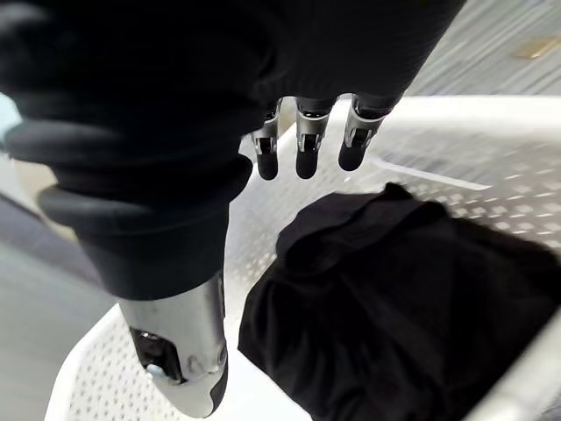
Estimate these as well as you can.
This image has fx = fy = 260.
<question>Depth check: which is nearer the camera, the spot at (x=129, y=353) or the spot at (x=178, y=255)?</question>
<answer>The spot at (x=178, y=255)</answer>
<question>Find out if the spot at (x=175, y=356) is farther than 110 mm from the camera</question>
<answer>No</answer>
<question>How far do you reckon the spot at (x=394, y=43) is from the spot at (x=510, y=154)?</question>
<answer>About 182 mm</answer>
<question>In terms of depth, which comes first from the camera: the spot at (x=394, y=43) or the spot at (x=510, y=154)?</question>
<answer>The spot at (x=394, y=43)</answer>
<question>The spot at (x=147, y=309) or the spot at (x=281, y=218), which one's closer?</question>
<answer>The spot at (x=147, y=309)</answer>
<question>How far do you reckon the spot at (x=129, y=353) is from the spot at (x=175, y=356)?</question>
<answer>About 276 mm</answer>
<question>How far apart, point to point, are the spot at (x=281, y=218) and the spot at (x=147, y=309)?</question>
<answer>About 265 mm</answer>
